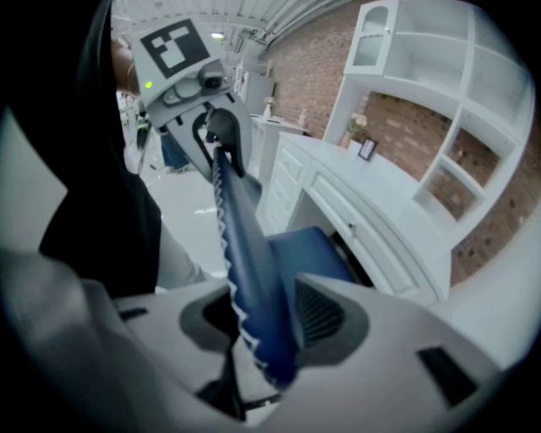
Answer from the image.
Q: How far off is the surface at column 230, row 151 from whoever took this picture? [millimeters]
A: about 171 mm
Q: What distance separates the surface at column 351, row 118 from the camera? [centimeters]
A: about 73.9 cm
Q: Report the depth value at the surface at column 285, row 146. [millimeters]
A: about 707 mm
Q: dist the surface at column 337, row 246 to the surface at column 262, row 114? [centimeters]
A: about 268.4 cm
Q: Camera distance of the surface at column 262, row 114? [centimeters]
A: about 217.7 cm
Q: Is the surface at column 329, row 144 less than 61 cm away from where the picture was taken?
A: no
